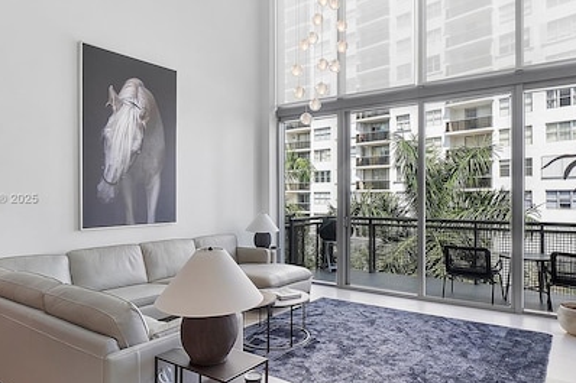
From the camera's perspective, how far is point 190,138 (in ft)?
17.4

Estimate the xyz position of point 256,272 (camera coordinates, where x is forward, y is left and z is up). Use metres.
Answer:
(4.49, 0.33, -0.89)

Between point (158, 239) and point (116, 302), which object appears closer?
point (116, 302)

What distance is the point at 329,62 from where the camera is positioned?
3897mm

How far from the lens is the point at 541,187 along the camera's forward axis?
4246 millimetres

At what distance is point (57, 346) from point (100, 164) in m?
2.60

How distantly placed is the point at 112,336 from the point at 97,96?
122 inches

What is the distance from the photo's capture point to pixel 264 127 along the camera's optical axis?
20.8 feet

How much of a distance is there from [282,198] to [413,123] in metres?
2.27

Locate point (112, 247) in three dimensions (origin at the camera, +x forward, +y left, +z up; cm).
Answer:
(425, 176, -57)

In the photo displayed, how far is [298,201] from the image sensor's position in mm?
6215

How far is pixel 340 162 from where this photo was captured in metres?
5.76

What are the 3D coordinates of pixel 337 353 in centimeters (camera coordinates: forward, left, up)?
(333, -42, -134)

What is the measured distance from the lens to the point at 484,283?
4590 mm

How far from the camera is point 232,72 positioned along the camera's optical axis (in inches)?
233

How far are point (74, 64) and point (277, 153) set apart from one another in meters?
3.01

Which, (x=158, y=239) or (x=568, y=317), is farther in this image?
(x=158, y=239)

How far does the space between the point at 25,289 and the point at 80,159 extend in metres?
1.99

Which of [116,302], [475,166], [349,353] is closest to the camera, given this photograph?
[116,302]

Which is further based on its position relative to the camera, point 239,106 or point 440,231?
point 239,106

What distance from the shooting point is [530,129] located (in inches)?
171

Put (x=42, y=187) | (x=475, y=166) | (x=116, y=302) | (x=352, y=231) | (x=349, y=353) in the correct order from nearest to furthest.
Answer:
(x=116, y=302) → (x=349, y=353) → (x=42, y=187) → (x=475, y=166) → (x=352, y=231)

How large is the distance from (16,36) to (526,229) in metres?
5.35
